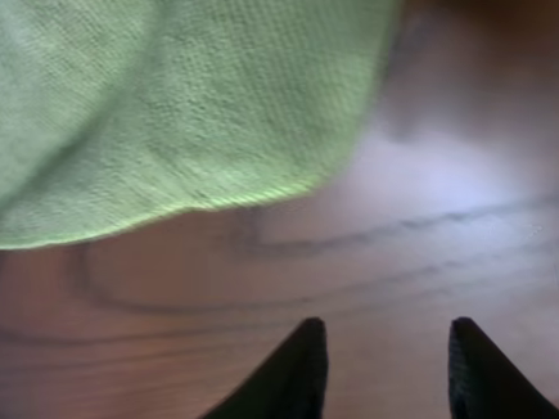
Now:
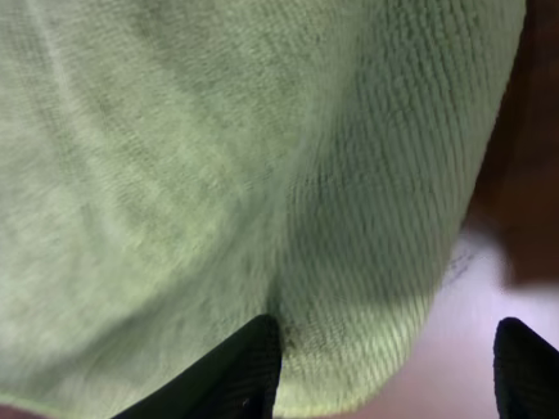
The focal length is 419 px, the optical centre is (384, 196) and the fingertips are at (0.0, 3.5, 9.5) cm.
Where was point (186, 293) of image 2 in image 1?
[119, 105]
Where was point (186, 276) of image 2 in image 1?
[118, 89]
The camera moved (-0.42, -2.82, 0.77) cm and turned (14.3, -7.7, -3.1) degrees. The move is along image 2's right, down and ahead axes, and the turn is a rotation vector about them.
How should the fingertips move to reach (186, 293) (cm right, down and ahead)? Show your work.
In image 1: (119, 105)
Lens distortion: small
Without the rotation = (119, 105) rotated by (-14.3, 7.7, 3.1) degrees = (199, 202)
Disparity in y = 202 - 293 = -91 px
Pixels from centre = 202 - 196 = 6 px
Depth = (focal length × move down - pixels from centre × move ahead) / disparity = (419 × (-2.82) - 6 × 0.77) / (-91) = (-1181.58 - 4.62) / (-91) = -1186.2 / (-91) = 13.0 cm
Right of the camera = (x - centre x) × depth / focal length = (186 - 384) × 13.0 / 419 = -6.1 cm
Down from the camera = (y - centre y) × depth / focal length = (293 - 196) × 13.0 / 419 = 3.0 cm
From the fingertips = (right, down, depth) - fingertips = (-6.1, 3.0, 13.0) - (0.0, 3.5, 9.5) = (-6.1, -0.5, 3.5) cm
Would closing now pinch that exact spot? no
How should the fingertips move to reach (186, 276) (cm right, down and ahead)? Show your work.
In image 1: (118, 89)
Lens distortion: small
Without the rotation = (118, 89) rotated by (-14.3, 7.7, 3.1) degrees = (201, 188)
Disparity in y = 188 - 276 = -88 px
Pixels from centre = 188 - 196 = -8 px
Depth = (focal length × move down - pixels from centre × move ahead) / disparity = (419 × (-2.82) - (-8) × 0.77) / (-88) = (-1181.58 - (-6.16)) / (-88) = -1175.42 / (-88) = 13.4 cm
Right of the camera = (x - centre x) × depth / focal length = (186 - 384) × 13.4 / 419 = -6.3 cm
Down from the camera = (y - centre y) × depth / focal length = (276 - 196) × 13.4 / 419 = 2.6 cm
From the fingertips = (right, down, depth) - fingertips = (-6.3, 2.6, 13.4) - (0.0, 3.5, 9.5) = (-6.3, -0.9, 3.9) cm
Would closing now pinch that exact spot? no
